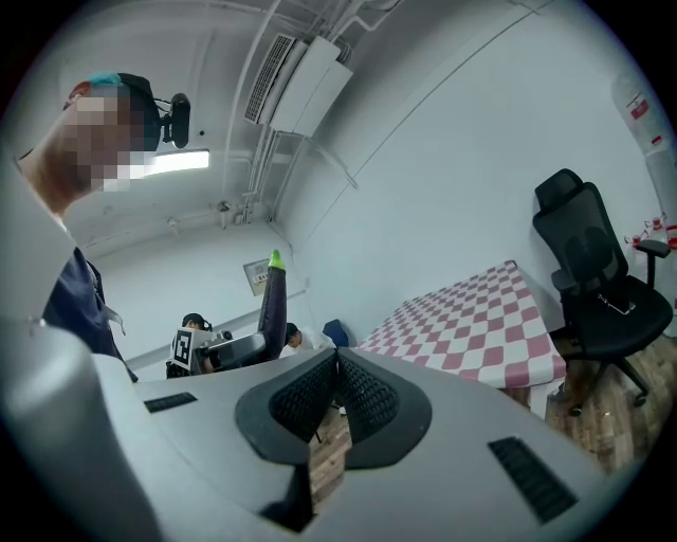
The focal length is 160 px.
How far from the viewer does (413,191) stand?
1207 millimetres

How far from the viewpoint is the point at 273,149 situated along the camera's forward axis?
5.828ft

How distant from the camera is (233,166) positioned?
1.872m

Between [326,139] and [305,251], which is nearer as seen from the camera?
[326,139]

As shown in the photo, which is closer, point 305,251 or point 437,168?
point 437,168

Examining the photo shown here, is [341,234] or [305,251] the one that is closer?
[341,234]

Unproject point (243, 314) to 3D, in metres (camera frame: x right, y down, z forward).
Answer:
(-1.392, 0.685, 2.105)

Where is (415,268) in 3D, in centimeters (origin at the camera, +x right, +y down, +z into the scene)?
(70.4, -0.1, 138.1)

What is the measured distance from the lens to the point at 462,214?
0.980 metres

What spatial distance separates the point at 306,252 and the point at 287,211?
860 millimetres

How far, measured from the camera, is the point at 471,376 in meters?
0.320

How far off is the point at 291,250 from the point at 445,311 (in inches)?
107.44

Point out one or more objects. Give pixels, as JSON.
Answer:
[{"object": "black office chair", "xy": [592, 276]}]

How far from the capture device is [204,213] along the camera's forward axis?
1.963m

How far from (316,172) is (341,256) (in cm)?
119.5

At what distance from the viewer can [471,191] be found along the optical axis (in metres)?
0.887

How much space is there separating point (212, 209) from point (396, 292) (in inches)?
117.03

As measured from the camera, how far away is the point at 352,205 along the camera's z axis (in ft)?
5.607
